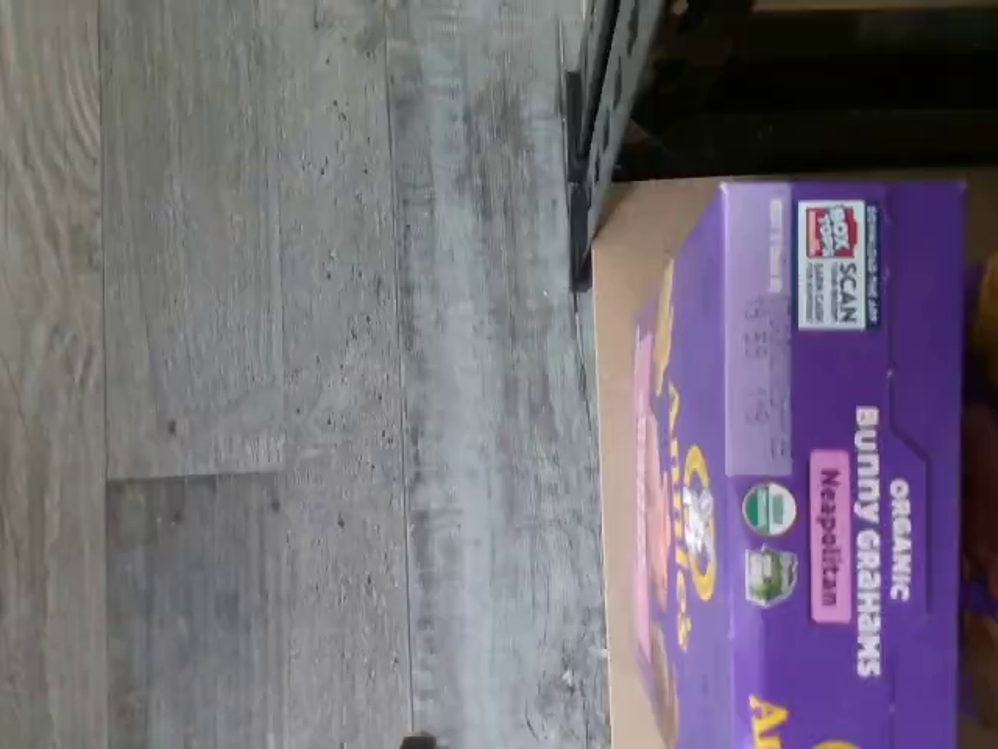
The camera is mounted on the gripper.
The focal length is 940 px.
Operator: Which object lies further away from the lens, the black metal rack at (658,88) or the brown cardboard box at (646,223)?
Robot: The brown cardboard box.
